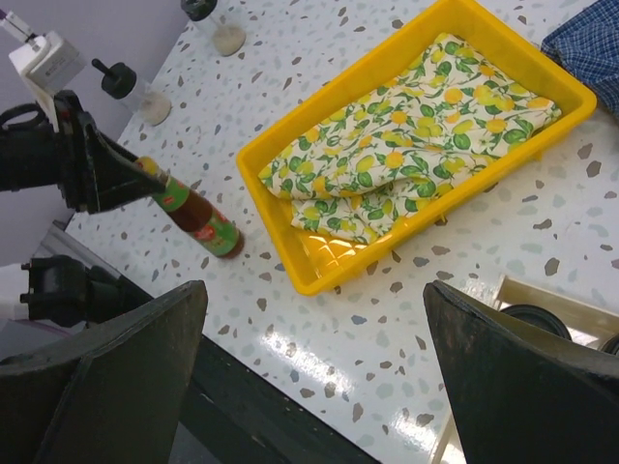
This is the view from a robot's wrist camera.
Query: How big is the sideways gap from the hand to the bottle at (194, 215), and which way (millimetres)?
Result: left by 156 millimetres
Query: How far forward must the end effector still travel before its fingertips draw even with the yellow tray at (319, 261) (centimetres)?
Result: 21.9 centimetres
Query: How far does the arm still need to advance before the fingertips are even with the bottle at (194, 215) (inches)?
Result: 9.9 inches
